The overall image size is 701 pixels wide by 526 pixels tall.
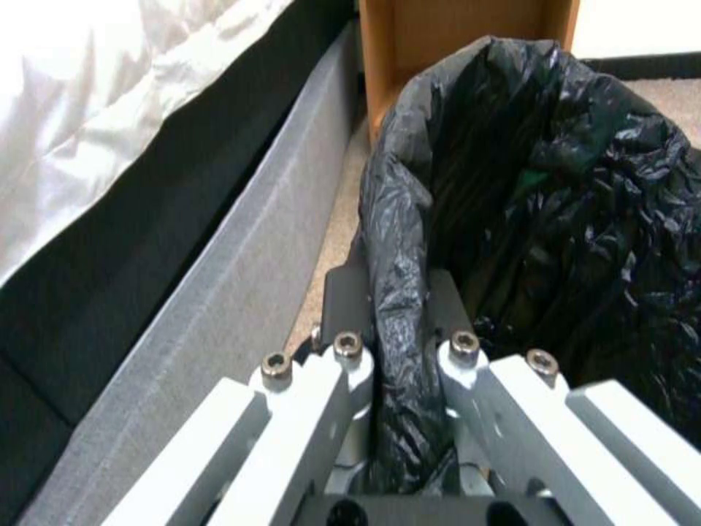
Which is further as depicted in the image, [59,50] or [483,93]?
[59,50]

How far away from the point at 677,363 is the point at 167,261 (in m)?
0.420

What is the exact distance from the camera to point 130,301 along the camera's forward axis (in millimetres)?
340

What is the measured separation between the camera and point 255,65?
0.520 meters

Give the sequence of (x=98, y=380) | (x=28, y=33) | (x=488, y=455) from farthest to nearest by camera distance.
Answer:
(x=98, y=380) → (x=28, y=33) → (x=488, y=455)

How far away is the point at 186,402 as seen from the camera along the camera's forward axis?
371mm

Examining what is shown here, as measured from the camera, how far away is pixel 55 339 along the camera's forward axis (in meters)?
0.276

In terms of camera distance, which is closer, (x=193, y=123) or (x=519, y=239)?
(x=519, y=239)

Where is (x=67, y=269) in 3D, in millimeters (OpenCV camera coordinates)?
(-222, 5, 279)

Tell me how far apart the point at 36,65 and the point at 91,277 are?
0.141m

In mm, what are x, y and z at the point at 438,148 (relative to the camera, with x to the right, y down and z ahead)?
(38, -35, 151)

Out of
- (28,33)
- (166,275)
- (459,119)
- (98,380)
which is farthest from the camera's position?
(166,275)

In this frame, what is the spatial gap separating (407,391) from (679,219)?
0.568ft

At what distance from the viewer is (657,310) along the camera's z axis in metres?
0.189

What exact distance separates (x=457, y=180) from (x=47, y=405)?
32.9 cm

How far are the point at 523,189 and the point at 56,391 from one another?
0.357 meters

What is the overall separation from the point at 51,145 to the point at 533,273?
0.972 ft

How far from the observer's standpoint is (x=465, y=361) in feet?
0.309

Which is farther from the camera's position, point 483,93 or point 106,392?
point 106,392

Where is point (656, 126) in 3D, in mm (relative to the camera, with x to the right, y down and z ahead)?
(149, -49, 172)

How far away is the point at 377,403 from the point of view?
9.8cm

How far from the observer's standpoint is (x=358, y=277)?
12.3cm

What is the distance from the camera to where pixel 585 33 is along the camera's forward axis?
2.991 feet
